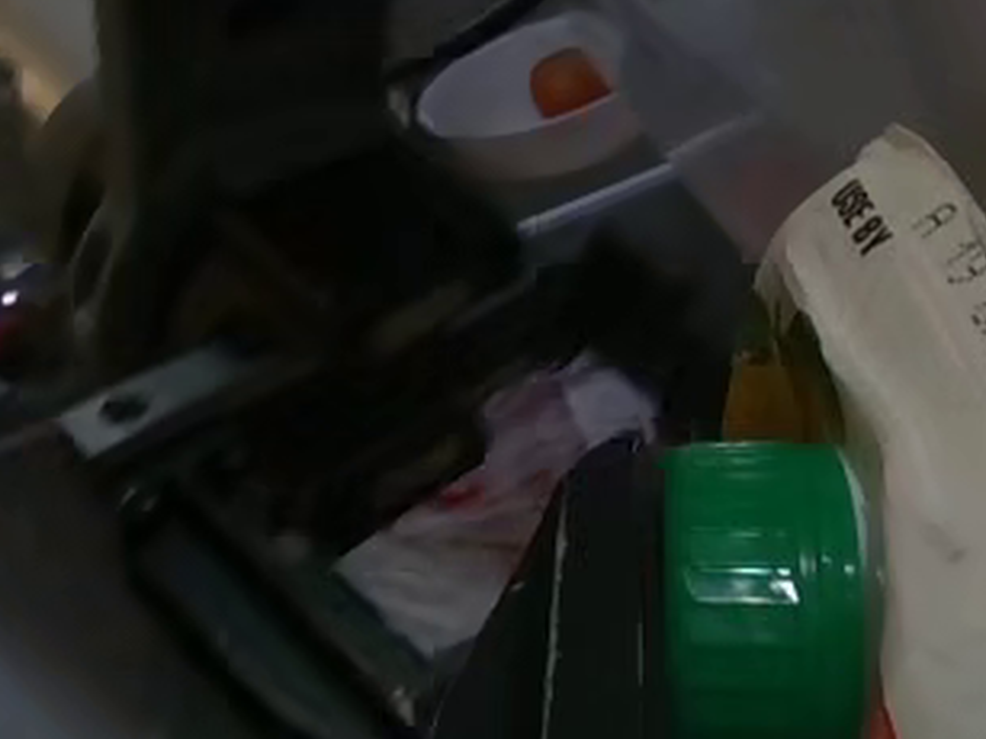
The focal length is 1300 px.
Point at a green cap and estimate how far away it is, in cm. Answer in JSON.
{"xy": [762, 567], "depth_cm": 7.7}
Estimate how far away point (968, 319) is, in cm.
8.4
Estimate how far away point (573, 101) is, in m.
0.695
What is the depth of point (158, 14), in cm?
16.1
